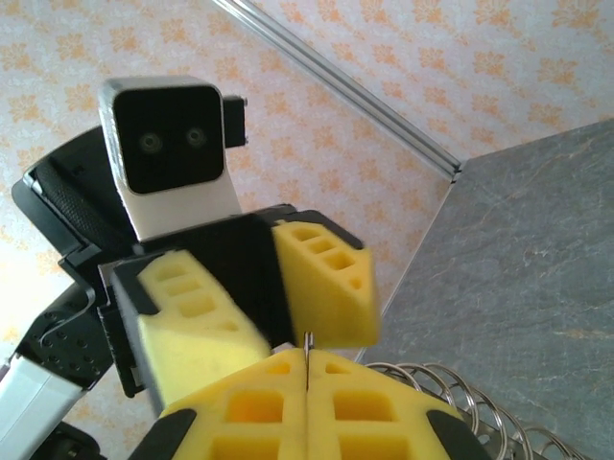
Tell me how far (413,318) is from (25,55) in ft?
2.77

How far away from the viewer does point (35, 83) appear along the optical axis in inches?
26.83

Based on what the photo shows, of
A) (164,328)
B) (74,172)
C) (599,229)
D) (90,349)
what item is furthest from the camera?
(599,229)

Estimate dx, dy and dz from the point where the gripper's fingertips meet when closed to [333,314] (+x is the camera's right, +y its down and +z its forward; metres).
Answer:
(0.008, -0.003, 0.044)

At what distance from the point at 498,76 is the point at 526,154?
0.481 feet

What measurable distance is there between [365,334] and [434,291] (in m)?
0.56

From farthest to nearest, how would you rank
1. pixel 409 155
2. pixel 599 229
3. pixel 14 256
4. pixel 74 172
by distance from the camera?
1. pixel 409 155
2. pixel 14 256
3. pixel 599 229
4. pixel 74 172

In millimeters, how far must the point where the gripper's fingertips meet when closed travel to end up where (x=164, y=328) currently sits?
42

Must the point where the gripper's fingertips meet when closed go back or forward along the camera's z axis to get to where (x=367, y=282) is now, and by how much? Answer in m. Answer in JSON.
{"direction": "forward", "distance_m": 0.034}

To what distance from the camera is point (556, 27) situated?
0.46 metres

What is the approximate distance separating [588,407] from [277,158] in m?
0.64

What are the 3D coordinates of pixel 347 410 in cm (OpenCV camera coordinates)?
(0.7, 3.5, 7.1)

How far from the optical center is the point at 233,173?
0.77m

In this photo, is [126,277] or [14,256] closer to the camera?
[126,277]

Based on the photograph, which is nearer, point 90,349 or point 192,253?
point 192,253

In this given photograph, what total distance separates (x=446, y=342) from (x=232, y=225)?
47.7 centimetres

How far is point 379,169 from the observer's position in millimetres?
847

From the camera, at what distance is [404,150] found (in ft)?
2.83

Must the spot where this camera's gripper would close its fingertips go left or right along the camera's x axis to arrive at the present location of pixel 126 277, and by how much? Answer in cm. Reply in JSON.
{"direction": "left", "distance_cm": 6.1}

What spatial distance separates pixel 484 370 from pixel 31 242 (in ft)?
2.54

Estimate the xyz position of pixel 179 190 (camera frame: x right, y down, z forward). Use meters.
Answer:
(-0.057, -0.016, 0.163)

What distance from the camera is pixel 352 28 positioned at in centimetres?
65.9

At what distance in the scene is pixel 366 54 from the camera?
70.2 cm

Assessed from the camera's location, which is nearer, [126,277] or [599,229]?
[126,277]

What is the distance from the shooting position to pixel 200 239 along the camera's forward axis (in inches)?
6.36

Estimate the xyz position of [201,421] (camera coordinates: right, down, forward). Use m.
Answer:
(-0.018, 0.031, 0.060)

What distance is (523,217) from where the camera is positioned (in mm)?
553
